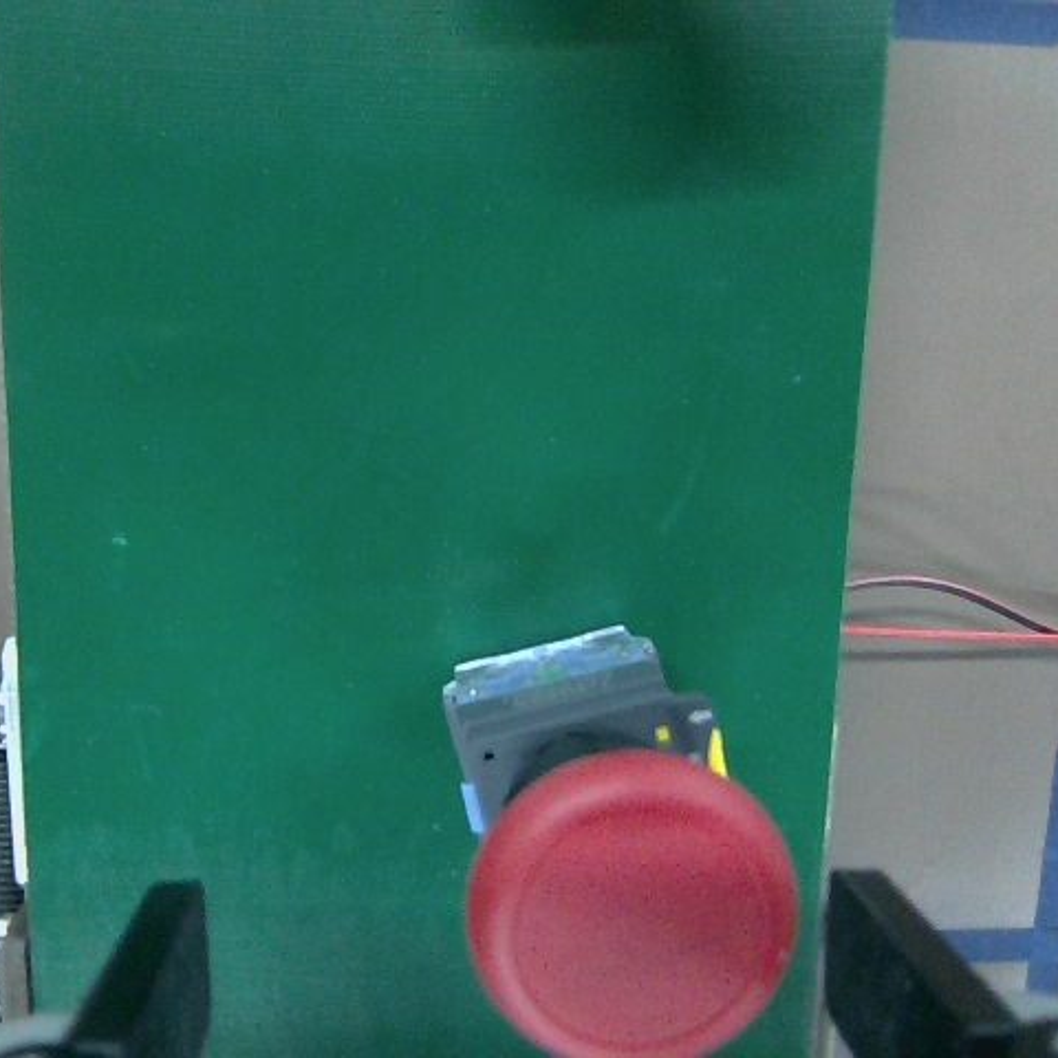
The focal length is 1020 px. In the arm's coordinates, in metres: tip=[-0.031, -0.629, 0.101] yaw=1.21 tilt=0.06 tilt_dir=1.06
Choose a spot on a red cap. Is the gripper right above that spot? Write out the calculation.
Red cap: at (629, 904)
Spot straight below the gripper: (509, 898)
Offset right in the image ≈ 0.014 m
Offset up in the image ≈ 0.009 m
Image right, in the arm's axes = (cos(yaw), sin(yaw)) = (cos(1.21), sin(1.21)) = (0.353, 0.936)
Image up, in the arm's axes = (-sin(yaw), cos(yaw)) = (-0.936, 0.353)
Move = offset right × image right + offset up × image up = 0.014 × (0.353, 0.936) + 0.009 × (-0.936, 0.353) = (-0.003, 0.016) m
Target = tip + move = (-0.031, -0.629) + (-0.003, 0.016) = (-0.034, -0.613) m
Length of the move = √((-0.003)² + 0.016²) = 0.016 m
Lined up (within 0.02 m)? 0.016 < 0.02, so yes
